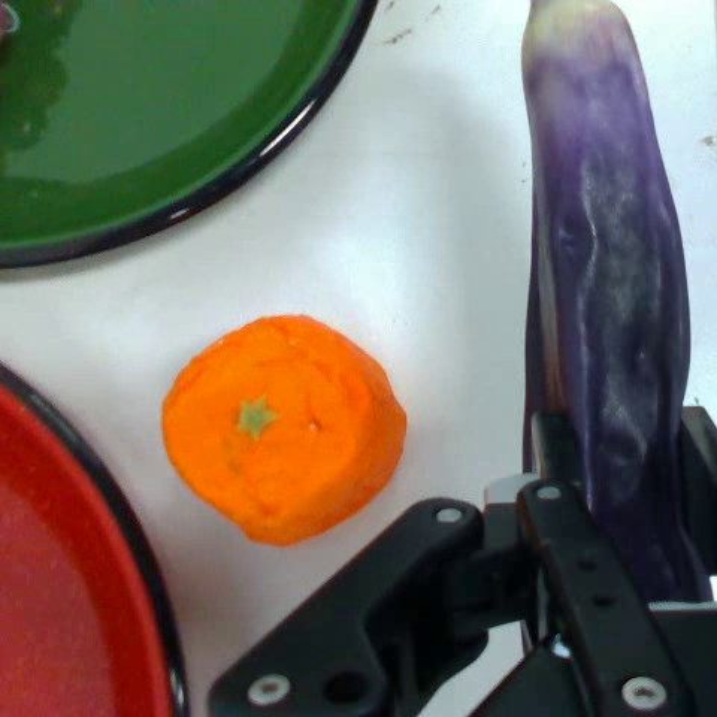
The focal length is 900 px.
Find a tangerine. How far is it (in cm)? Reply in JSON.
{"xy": [284, 424], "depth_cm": 22.3}
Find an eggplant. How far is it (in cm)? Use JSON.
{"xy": [607, 314], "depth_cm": 18.4}
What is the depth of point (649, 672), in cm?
9.5
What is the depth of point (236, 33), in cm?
28.1
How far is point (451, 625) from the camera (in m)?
0.143
